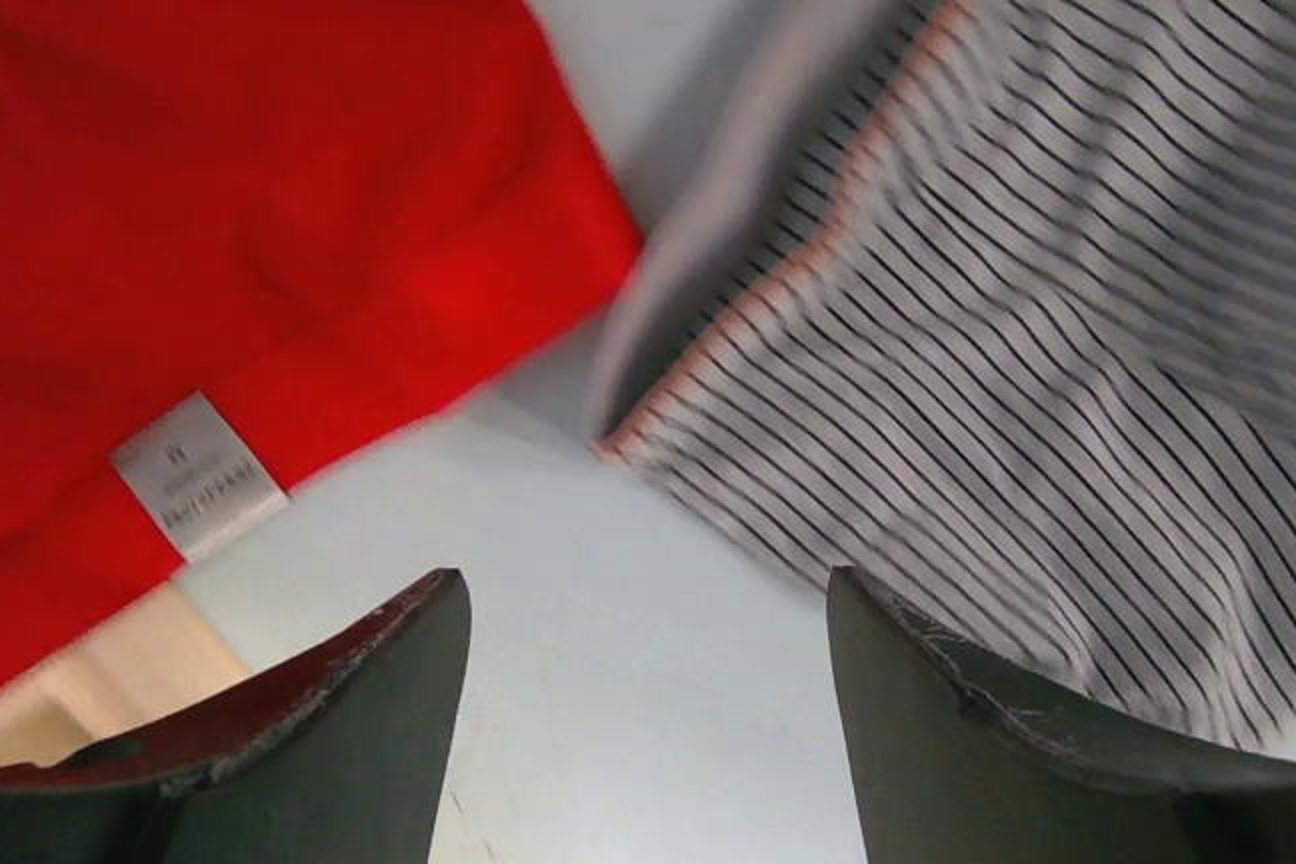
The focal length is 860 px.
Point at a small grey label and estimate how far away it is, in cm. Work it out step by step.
Position in the image: (197, 479)
Opposite edges: (156, 422), (238, 533)
Span in the image = sqrt((238 - 156)^2 + (533 - 422)^2) = 138 px
Actual span ≈ 3.5 cm
Depth = focal length * actual span / span in the image = 860 * 3.5 / 138 = 21.8 cm
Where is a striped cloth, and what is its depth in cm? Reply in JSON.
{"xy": [1081, 385], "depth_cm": 24.0}
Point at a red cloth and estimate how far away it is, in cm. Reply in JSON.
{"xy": [263, 201], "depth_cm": 18.2}
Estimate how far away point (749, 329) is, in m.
0.233
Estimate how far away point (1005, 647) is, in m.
0.254
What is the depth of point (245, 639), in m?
0.241
